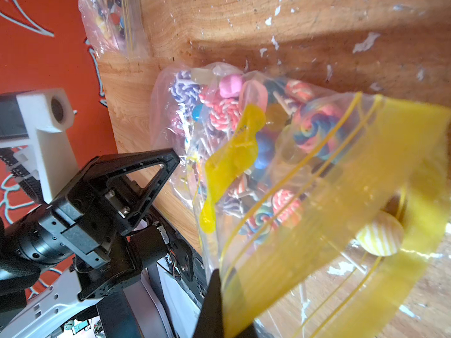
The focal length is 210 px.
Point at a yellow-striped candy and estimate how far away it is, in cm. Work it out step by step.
Position in the image: (380, 236)
Endpoints: (368, 252), (398, 221)
Apparent size = √((398 - 368)² + (252 - 221)²) = 43 px
Real size ≈ 2.0 cm
Distance from the camera = focal length · real size / apparent size = 210 · 2.0 / 43 = 9.8 cm
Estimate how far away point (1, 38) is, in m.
0.44
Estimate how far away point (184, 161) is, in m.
0.21
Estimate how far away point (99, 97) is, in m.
0.58
